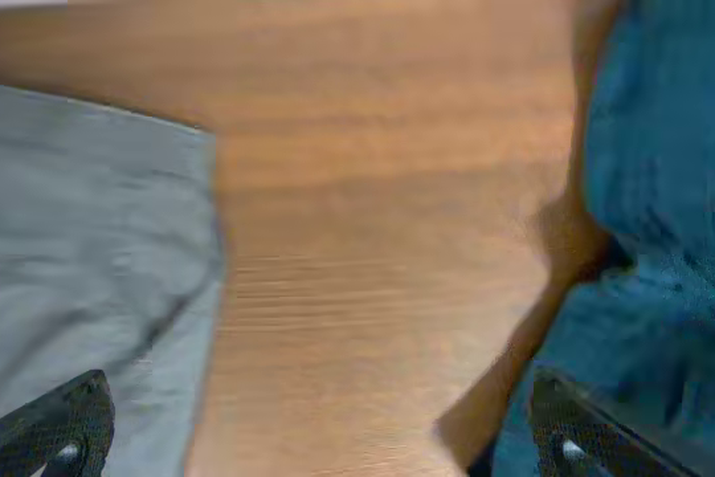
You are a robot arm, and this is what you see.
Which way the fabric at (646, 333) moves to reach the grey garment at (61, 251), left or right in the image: left.
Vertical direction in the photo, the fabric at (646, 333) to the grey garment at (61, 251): up.
